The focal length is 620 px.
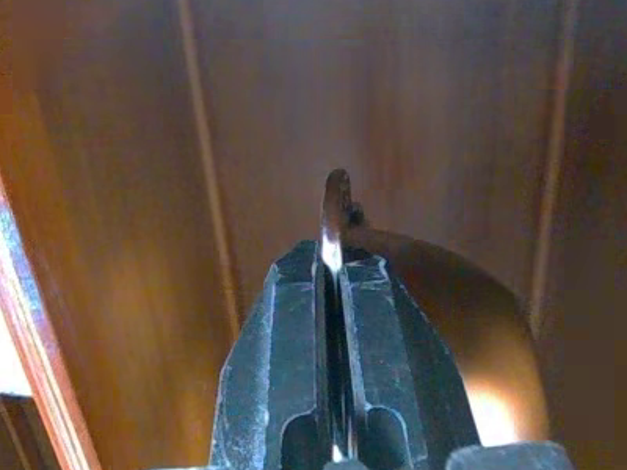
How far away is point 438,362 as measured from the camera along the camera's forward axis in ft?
0.276

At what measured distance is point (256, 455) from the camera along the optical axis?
0.069m

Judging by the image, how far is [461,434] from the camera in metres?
0.073

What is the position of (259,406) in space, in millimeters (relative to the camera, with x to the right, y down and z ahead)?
(-7, 21, 75)

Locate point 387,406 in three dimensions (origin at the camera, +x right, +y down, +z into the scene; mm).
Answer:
(9, 20, 74)

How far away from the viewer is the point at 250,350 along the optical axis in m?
0.084

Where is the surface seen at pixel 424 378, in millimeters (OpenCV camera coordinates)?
(14, 18, 79)

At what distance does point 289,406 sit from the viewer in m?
0.075

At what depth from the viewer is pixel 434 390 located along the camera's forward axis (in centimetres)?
7.8

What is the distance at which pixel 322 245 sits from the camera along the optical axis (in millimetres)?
115

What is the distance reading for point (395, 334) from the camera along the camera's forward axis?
0.085 metres

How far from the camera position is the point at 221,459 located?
7.2cm
